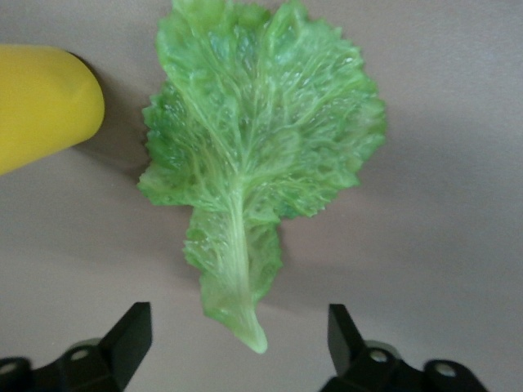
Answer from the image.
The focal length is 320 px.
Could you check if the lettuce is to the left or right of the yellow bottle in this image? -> Right
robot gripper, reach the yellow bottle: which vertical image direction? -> Up
